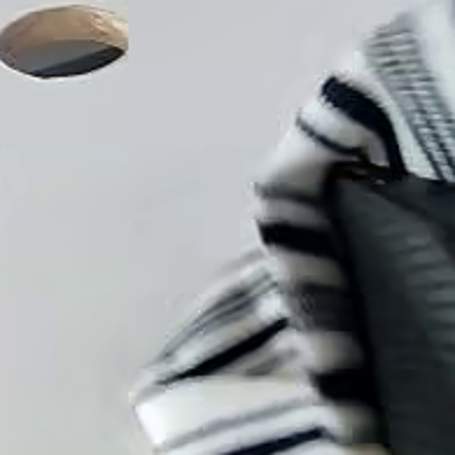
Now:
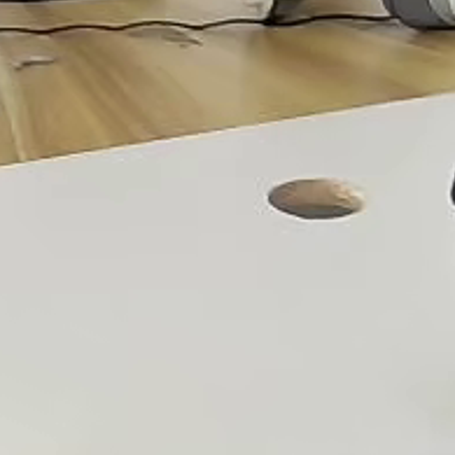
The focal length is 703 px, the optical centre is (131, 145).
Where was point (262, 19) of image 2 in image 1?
out of view
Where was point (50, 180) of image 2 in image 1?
out of view
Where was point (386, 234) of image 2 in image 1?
[149, 90]
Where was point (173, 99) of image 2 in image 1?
out of view
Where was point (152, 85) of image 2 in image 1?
out of view
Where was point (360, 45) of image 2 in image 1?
out of view
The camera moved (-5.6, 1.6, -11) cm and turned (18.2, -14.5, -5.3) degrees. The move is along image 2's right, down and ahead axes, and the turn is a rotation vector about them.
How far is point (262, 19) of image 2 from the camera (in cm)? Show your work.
Match in image 1: out of view, so can't triangulate
Depth ≈ 79.9 cm
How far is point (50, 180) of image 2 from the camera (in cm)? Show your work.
Match in image 1: out of view, so can't triangulate
Depth ≈ 41.9 cm
